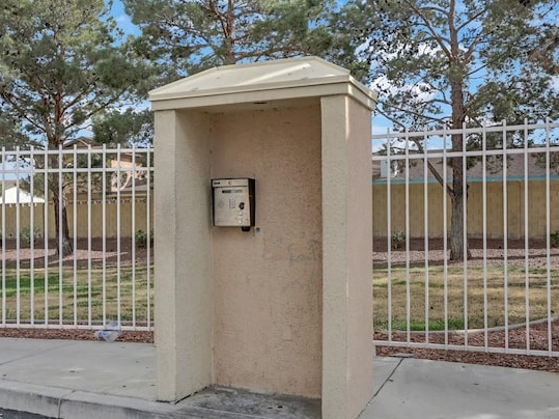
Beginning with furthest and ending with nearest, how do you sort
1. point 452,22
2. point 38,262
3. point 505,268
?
point 38,262 → point 452,22 → point 505,268

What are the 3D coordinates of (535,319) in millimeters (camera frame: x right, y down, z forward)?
(3655, 1576, 7731)

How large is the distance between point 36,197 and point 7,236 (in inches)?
98.7

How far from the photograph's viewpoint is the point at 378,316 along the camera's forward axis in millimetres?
8326

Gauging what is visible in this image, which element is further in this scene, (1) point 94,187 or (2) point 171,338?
(1) point 94,187

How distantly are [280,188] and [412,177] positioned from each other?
720 inches

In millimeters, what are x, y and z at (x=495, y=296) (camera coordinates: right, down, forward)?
(3992, 1603, 10026)

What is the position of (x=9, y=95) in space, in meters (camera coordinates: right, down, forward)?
(-8.50, -3.58, 17.04)

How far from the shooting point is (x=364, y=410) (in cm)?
398

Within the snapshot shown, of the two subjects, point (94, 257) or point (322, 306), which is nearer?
point (322, 306)

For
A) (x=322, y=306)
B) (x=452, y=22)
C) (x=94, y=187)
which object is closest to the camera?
(x=322, y=306)

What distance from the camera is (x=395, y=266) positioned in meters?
14.7

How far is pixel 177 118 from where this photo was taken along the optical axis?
4239mm

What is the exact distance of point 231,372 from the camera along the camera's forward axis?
456 cm

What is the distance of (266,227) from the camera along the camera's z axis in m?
4.43

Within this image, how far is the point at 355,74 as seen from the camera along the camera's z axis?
13.5 metres

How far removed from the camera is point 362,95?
4082mm

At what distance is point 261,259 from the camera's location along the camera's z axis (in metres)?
4.44

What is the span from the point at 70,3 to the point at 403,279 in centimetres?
1326

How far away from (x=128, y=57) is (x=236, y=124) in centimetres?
1201

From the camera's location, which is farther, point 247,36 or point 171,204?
point 247,36

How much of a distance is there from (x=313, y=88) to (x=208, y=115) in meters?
1.17

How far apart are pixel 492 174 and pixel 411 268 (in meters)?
5.77
